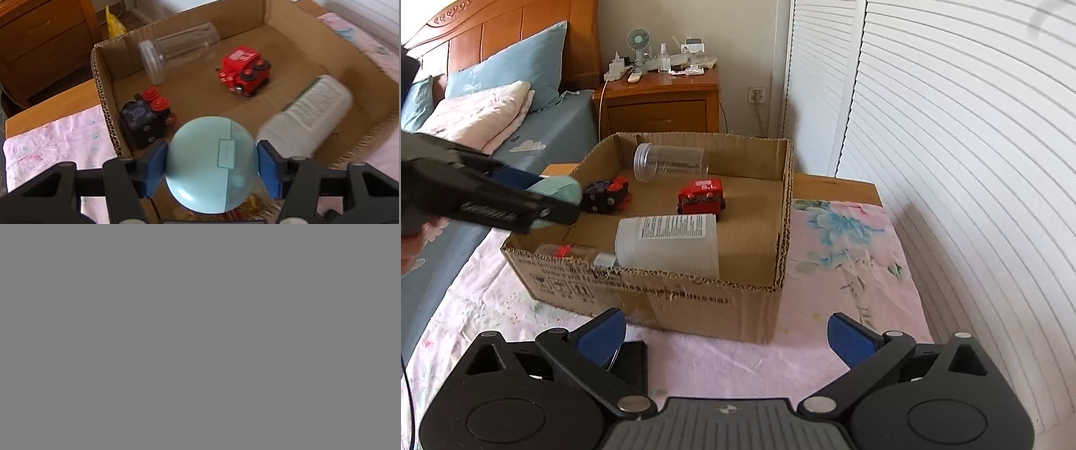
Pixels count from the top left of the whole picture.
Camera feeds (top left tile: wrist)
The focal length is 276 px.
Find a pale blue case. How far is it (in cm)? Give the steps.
Position in the image: (212, 164)
Edge pixels: (167, 159), (257, 170)
Size in pixels = √((257 − 167)² + (170 − 159)²) = 91 px
True size ≈ 4.6 cm
Distance from the camera = focal length × true size / size in pixels = 276 × 4.6 / 91 = 14.0 cm
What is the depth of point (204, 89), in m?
0.318
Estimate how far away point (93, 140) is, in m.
0.289
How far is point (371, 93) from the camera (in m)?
0.258
